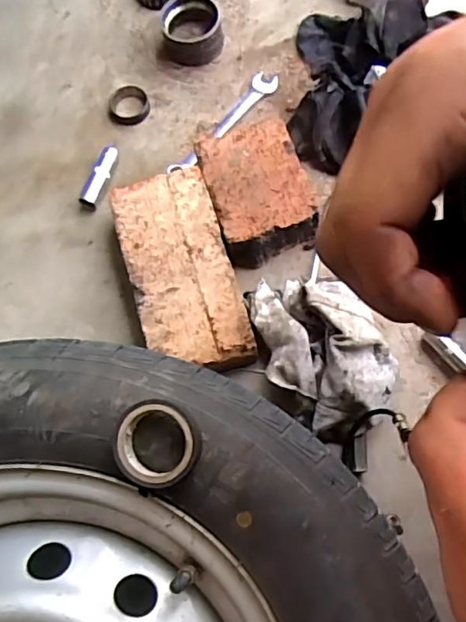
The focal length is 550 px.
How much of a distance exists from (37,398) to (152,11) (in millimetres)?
593

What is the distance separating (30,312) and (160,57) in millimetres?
367

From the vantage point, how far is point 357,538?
355 mm

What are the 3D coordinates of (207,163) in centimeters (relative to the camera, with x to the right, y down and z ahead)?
(-2.7, -16.3, 64.2)

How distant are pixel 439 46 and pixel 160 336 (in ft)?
1.47

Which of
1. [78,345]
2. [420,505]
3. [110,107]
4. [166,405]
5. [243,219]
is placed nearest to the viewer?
[166,405]

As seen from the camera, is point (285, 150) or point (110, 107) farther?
point (110, 107)

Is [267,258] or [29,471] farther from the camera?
[267,258]

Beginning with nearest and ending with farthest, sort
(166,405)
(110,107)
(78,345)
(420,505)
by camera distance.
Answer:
(166,405) → (78,345) → (420,505) → (110,107)

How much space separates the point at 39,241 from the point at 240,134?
0.27 m

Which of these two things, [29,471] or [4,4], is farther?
[4,4]

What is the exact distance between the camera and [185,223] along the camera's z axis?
2.011ft

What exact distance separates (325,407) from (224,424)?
0.19 meters

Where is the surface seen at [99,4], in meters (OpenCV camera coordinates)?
(-0.178, -0.410, 0.804)

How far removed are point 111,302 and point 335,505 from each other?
381mm

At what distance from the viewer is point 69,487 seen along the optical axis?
39.5 centimetres

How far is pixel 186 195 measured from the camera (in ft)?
2.05

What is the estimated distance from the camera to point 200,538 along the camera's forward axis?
372mm

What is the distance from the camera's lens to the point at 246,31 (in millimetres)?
767

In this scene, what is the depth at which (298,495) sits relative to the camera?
36.0cm

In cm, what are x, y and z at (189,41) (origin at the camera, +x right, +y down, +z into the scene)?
(-5.4, -33.9, 74.6)

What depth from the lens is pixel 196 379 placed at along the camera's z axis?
41.3 centimetres

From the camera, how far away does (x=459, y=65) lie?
0.15m
